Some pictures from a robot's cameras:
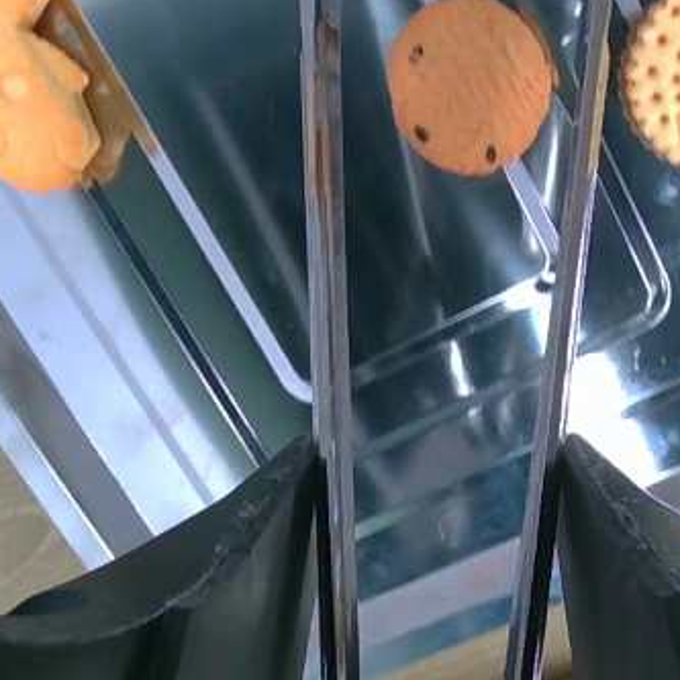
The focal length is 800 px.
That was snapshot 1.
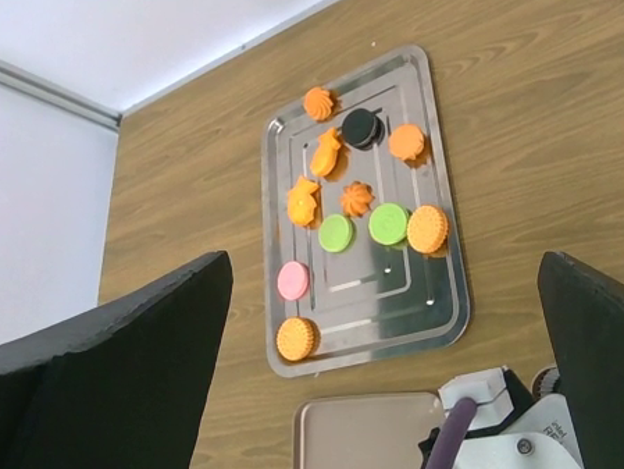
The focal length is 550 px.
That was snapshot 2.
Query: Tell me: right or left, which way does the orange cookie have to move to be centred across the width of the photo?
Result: left
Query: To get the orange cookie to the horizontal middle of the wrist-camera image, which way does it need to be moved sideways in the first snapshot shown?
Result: left
